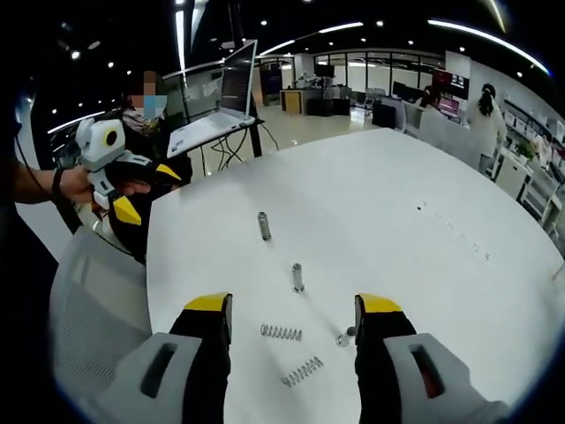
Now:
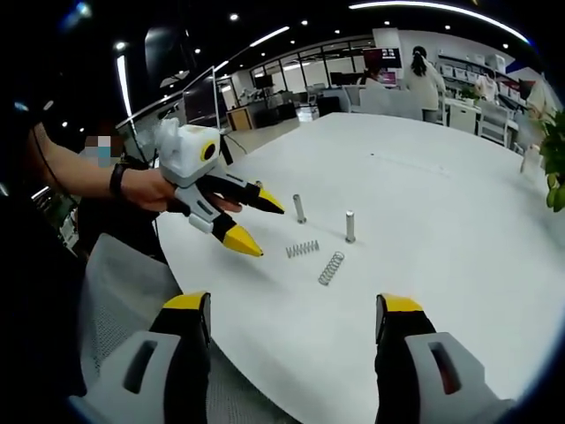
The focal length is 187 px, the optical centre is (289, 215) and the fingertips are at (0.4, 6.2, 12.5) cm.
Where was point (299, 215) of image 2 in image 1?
[296, 284]
